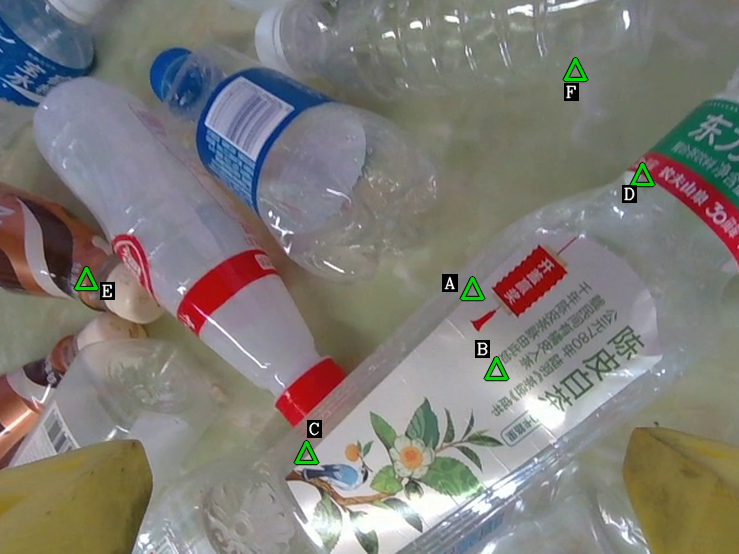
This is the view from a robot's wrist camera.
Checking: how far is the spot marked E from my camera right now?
Roughly 24.6 cm.

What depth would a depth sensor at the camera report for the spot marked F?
18.0 cm, roughly.

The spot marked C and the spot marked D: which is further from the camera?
The spot marked C.

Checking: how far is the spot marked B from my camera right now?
12.8 cm, roughly.

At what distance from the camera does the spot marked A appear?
The camera is 13.3 cm from the spot marked A.

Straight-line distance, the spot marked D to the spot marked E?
I get 25.1 cm.

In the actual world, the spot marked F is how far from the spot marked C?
I'd say 17.0 cm.

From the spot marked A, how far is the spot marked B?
2.3 cm or so.

